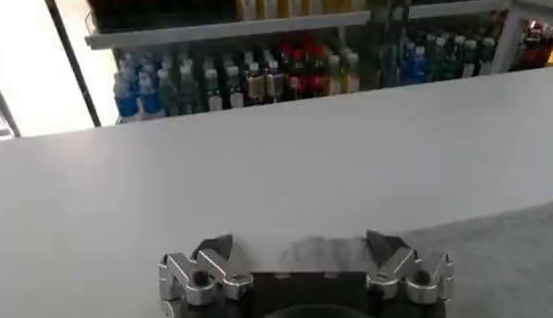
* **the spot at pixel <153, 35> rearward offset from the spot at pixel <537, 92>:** 59.6 centimetres.
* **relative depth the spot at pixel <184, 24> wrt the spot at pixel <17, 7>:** -45.4 centimetres.
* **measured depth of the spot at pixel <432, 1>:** 113.1 centimetres.
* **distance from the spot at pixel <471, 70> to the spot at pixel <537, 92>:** 103.5 centimetres.
